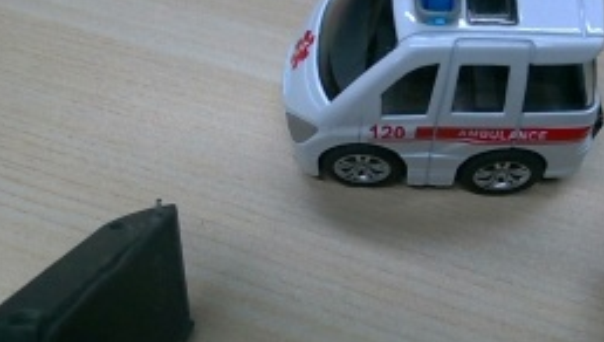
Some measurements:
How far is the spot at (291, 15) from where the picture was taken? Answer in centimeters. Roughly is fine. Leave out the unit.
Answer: 14
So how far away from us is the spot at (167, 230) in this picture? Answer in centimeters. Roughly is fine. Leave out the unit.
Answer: 8
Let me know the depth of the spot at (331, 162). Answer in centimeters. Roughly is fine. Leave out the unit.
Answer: 10
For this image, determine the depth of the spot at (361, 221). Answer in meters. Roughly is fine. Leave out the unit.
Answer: 0.11
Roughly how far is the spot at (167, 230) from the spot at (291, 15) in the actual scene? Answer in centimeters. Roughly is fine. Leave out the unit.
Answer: 8
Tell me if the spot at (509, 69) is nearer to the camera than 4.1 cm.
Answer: no
